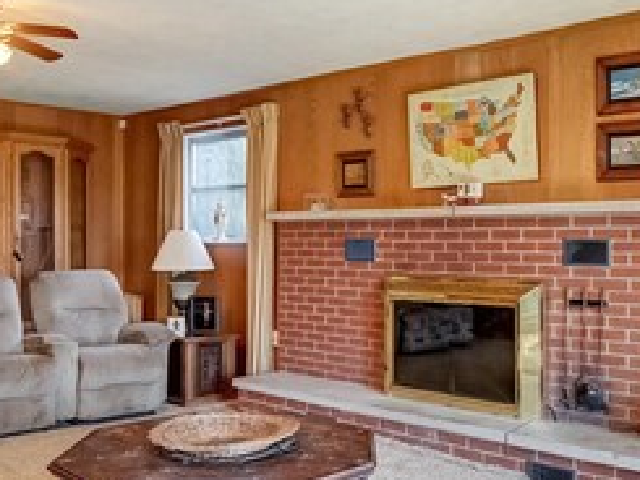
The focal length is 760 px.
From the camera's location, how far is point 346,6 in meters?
3.82

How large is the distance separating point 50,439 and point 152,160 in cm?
302

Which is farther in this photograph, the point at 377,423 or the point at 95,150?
the point at 95,150

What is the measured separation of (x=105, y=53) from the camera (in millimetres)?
4882

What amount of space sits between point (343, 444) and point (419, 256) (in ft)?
6.57

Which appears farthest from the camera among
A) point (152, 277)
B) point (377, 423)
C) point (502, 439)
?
point (152, 277)

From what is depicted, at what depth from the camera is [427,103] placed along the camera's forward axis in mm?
4674

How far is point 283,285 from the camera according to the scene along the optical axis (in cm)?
552

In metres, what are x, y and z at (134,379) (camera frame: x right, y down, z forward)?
(-1.21, 0.93, 5.18)

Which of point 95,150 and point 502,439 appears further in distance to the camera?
point 95,150

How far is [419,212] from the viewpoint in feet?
14.9

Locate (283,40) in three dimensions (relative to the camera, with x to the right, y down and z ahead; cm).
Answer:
(-20, -117, 448)

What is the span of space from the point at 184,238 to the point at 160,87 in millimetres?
1169

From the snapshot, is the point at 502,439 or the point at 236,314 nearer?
the point at 502,439

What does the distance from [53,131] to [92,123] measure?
388 millimetres

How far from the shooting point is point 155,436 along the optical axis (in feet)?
9.27

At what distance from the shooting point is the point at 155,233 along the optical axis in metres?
6.95

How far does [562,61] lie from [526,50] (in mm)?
257

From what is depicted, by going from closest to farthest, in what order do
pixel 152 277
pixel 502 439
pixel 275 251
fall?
pixel 502 439, pixel 275 251, pixel 152 277

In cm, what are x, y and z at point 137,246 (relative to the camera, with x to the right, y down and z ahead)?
(-164, 6, 715)

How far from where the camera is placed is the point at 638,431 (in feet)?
11.8

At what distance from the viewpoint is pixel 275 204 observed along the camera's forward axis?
5678 mm

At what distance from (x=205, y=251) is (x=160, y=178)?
3.90 ft
